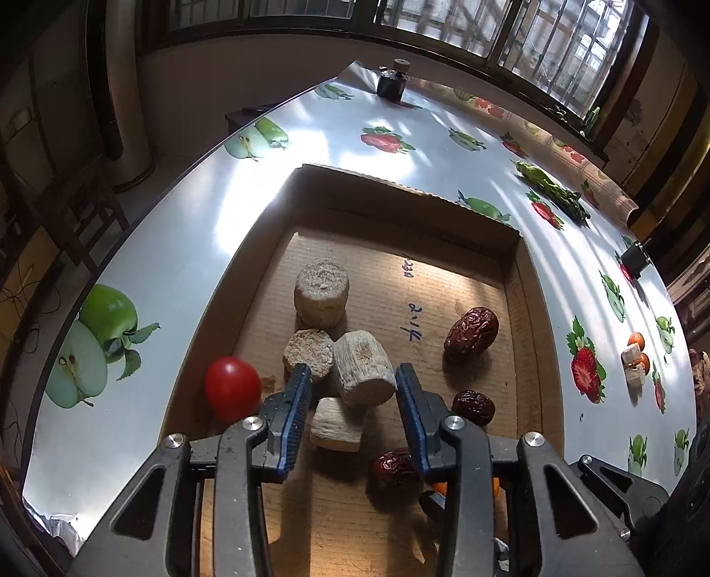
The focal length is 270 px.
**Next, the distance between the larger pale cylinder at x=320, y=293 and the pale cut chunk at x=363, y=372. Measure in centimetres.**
5.1 cm

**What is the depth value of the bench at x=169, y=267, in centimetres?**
15.9 cm

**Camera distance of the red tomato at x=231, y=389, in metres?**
0.110 m

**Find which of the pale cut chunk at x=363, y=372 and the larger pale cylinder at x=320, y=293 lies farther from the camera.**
the larger pale cylinder

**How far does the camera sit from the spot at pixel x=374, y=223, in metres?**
0.219 m

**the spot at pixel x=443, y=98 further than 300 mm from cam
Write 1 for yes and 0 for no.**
1

